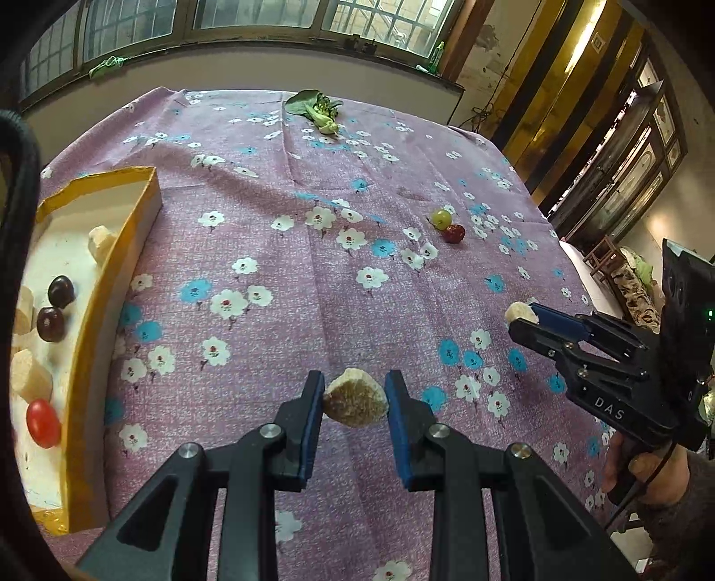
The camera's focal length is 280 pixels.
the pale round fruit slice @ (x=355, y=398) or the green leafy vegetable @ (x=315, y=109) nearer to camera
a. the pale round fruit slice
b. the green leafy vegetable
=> a
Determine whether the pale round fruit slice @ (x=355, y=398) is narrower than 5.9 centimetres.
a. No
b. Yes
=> b
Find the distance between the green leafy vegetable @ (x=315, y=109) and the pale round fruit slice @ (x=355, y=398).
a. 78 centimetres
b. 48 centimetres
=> b
